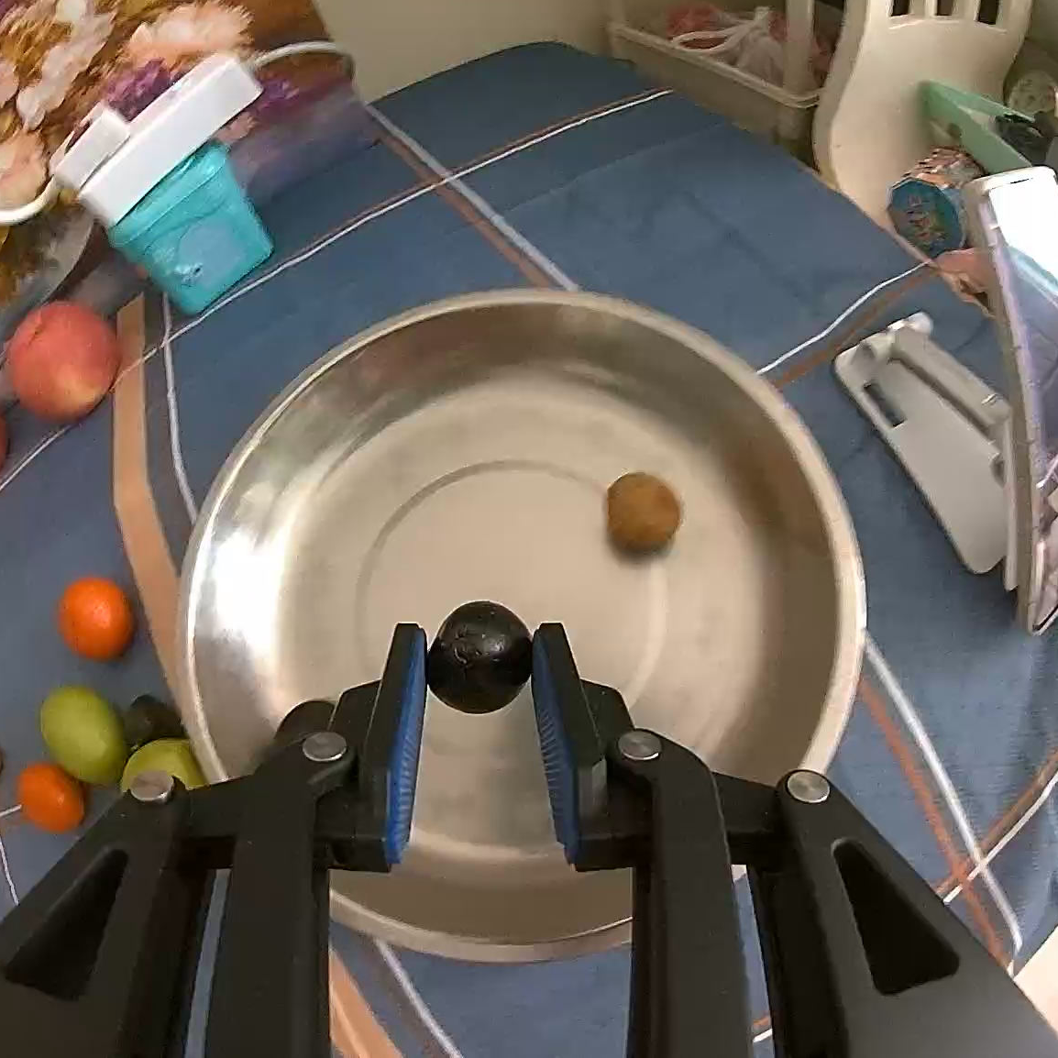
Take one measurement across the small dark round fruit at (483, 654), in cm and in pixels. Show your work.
True size ≈ 2.7 cm
Endpoints: (455, 709), (507, 608)
Size in pixels = √((507 − 455)² + (709 − 608)²) = 114 px
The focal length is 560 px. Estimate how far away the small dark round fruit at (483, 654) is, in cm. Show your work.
Depth = focal length × true size / size in pixels = 560 × 2.7 / 114 = 13.3 cm
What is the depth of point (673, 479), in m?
0.20
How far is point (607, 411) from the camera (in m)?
0.22
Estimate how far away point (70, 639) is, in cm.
20.8
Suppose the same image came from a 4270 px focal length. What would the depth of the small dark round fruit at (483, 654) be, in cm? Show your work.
Depth = focal length × true size / size in pixels = 4270 × 2.7 / 114 = 101.1 cm
